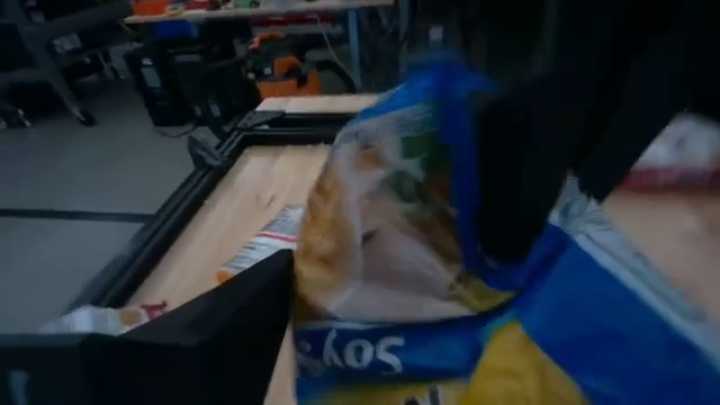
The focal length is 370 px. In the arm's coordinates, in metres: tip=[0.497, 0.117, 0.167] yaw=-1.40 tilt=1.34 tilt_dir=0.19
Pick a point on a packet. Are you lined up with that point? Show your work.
Packet: pixel (428, 248)
Going straight down, the gripper lands at: (396, 269)
Error right in the picture ≈ 0.007 m
Error up in the picture ≈ -0.015 m (measured parallel to the ground, though from here the point appears above the landing spot)
Picture right, in the arm's axes = (cos(yaw), sin(yaw)) = (cos(-1.40), sin(-1.40)) = (0.170, -0.985)
Picture up, in the arm's axes = (-sin(yaw), cos(yaw)) = (0.985, 0.170)
Move = error right × picture right + error up × picture up = 0.007 × (0.170, -0.985) + (-0.015) × (0.985, 0.170) = (-0.014, -0.009) m
Target = tip + move = (0.497, 0.117) + (-0.014, -0.009) = (0.483, 0.108) m
Length of the move = √((-0.014)² + (-0.009)²) = 0.017 m
Lined up (within 0.02 m)? 0.017 < 0.02, so yes
